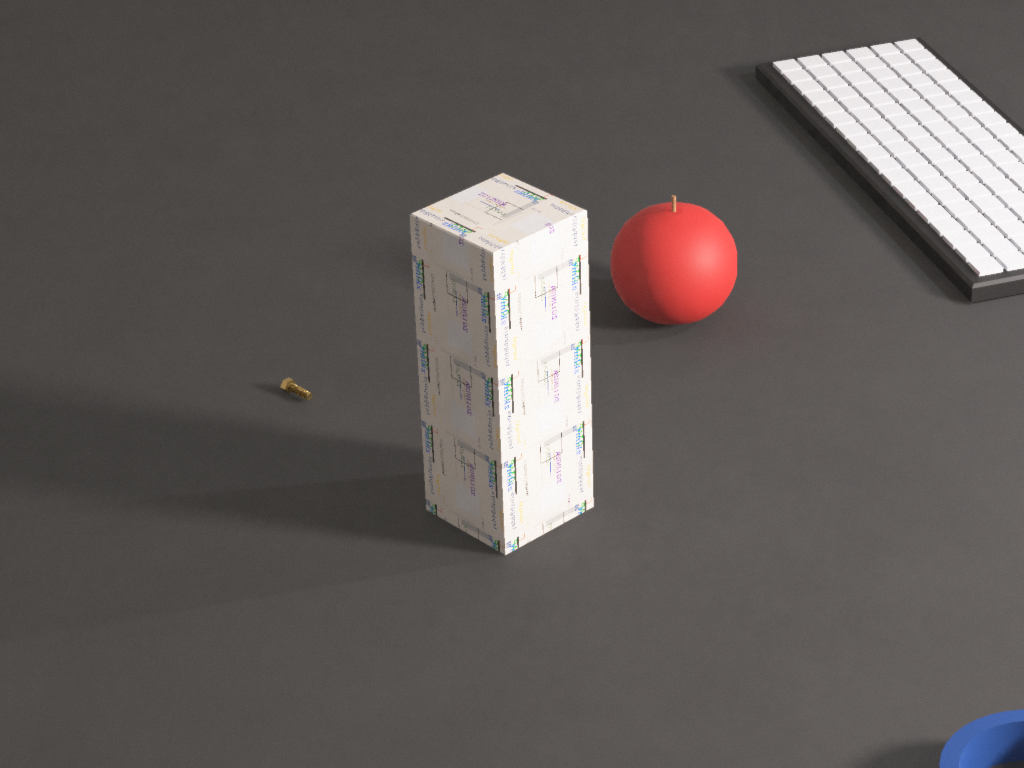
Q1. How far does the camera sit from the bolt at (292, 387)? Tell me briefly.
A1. Maybe 1.71 meters.

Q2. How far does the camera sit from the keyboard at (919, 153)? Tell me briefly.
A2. Maybe 1.94 meters.

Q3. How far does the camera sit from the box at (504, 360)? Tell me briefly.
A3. Maybe 1.50 meters.

